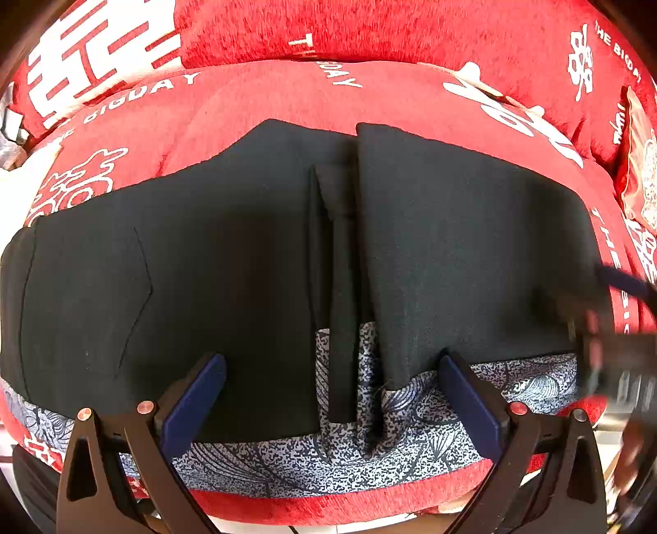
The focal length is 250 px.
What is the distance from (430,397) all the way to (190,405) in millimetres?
103

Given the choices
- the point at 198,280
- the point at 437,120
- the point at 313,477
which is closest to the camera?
the point at 313,477

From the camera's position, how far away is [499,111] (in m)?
0.276

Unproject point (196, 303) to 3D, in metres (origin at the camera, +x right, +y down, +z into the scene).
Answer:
(-0.065, 0.011, 0.109)

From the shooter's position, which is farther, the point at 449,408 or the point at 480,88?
the point at 480,88

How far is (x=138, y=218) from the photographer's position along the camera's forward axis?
0.386 ft

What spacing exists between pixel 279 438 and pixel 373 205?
0.111m

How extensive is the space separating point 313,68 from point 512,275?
1.118 feet

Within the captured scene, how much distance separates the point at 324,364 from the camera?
0.103m

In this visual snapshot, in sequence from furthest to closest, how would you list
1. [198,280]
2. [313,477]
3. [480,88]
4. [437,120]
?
[480,88] > [437,120] > [198,280] > [313,477]

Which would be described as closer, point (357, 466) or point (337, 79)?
point (357, 466)

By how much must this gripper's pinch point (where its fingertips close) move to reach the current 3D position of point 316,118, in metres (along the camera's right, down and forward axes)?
(-0.012, -0.175, 0.057)

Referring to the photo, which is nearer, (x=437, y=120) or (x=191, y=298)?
(x=191, y=298)

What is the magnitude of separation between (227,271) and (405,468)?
131 mm

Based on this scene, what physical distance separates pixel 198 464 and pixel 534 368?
0.614ft

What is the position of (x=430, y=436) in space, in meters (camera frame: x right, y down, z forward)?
(0.048, 0.075, 0.098)

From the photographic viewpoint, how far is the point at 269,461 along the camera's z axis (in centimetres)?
8.9

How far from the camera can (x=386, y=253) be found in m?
0.105

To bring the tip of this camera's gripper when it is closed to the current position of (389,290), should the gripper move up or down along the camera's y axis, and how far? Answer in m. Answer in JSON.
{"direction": "up", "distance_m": 0.030}

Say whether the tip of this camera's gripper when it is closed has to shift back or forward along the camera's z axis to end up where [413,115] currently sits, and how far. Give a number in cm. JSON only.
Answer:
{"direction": "forward", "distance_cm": 7.8}

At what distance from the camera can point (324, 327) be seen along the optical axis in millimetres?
108

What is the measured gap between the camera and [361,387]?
9.8cm

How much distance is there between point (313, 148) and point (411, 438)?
0.160 metres

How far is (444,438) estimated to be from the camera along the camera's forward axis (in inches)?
3.86

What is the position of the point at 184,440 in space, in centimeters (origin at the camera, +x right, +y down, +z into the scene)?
(-5.1, 5.6, 6.4)

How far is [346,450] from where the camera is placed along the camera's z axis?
92 millimetres

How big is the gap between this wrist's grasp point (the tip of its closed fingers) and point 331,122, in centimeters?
17.8
